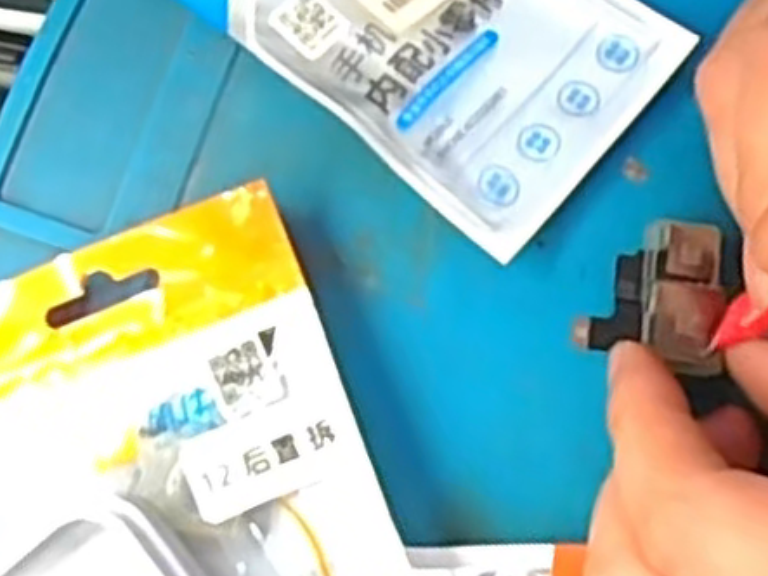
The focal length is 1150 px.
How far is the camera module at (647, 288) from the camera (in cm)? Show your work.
Edges: (677, 220), (677, 373)
Physical size ~ 3.1 cm
Apparent size = 373 - 220 = 153 px
Distance = focal length * physical size / apparent size = 1150 * 3.1 / 153 = 23.3 cm
